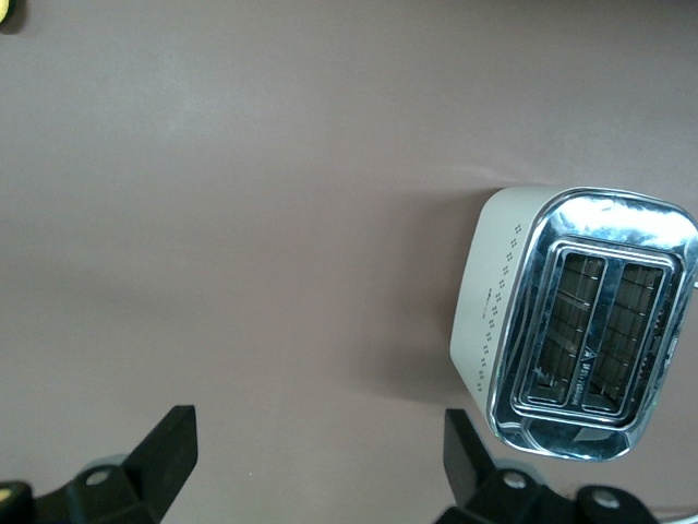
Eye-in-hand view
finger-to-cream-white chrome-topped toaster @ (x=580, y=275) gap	312 mm
